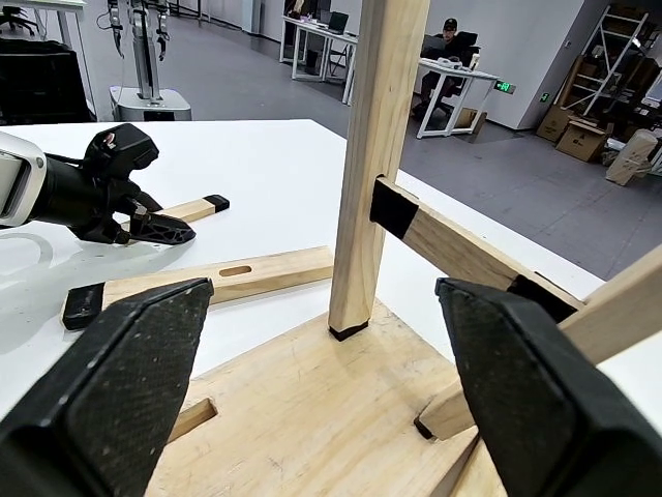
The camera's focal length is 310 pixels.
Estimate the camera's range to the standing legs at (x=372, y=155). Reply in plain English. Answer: It's 7.6 in away.
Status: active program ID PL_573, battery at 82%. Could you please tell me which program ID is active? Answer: The active program ID is PL_573.
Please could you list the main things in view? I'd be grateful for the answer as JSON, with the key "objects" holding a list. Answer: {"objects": ["black gripper fingers", "another robot gripper", "wooden board", "wooden posts", "wooden bars with black ends", "white tabletop", "white desks", "seated person", "cardboard boxes", "green exit sign"]}
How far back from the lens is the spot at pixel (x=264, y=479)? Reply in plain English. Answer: The spot at pixel (x=264, y=479) sits about 6.9 in away.
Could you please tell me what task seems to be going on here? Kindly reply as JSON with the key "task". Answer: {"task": "assembling a wooden piece of furniture from slotted parts"}
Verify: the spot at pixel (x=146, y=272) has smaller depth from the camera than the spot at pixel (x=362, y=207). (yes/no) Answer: No
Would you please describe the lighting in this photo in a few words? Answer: Bright, fairly even indoor lighting
